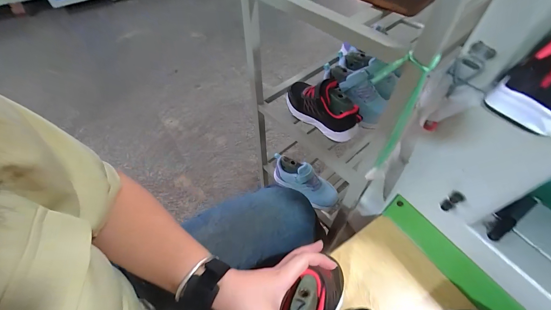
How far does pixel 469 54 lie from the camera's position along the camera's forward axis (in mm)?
253

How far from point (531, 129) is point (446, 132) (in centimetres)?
8.5

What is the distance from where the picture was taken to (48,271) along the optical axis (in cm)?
17.0

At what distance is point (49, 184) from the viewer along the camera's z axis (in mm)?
199

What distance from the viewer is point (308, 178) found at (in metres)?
0.623

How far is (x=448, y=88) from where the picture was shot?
27.6 cm

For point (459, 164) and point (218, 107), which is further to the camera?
point (218, 107)

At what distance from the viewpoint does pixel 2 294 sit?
5.95 inches

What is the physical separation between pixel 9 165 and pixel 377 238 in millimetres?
489

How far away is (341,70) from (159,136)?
4.720ft

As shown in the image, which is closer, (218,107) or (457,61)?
(457,61)

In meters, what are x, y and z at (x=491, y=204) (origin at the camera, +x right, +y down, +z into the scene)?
(0.267, 0.061, 0.306)

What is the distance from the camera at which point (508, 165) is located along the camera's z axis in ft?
0.857

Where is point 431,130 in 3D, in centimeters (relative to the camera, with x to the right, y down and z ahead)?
(19.9, -3.2, 31.6)

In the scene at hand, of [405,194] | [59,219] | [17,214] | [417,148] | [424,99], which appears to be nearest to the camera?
[17,214]

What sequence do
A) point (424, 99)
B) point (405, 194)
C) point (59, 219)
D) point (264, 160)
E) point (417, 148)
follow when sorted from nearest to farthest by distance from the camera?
1. point (59, 219)
2. point (424, 99)
3. point (417, 148)
4. point (405, 194)
5. point (264, 160)

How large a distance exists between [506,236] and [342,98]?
0.308 m

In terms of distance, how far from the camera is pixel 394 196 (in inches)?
17.38

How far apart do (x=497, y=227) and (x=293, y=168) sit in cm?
40.3

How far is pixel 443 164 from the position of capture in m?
0.329

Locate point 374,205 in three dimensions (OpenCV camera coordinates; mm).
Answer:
(205, 105, 516)

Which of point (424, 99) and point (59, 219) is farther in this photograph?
point (424, 99)

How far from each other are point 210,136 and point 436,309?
4.721 ft
